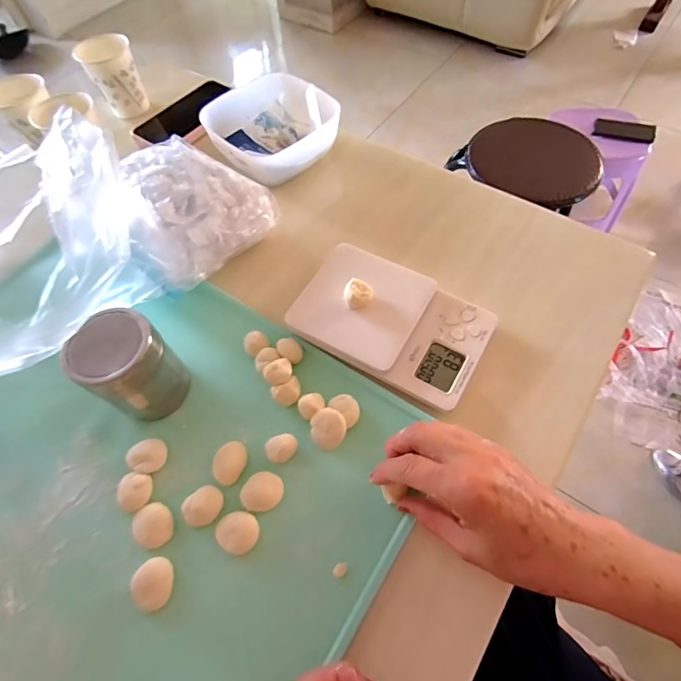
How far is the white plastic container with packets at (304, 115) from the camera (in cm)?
53.0
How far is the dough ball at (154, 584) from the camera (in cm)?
30.3
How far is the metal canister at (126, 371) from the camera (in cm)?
34.7
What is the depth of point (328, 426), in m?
0.339
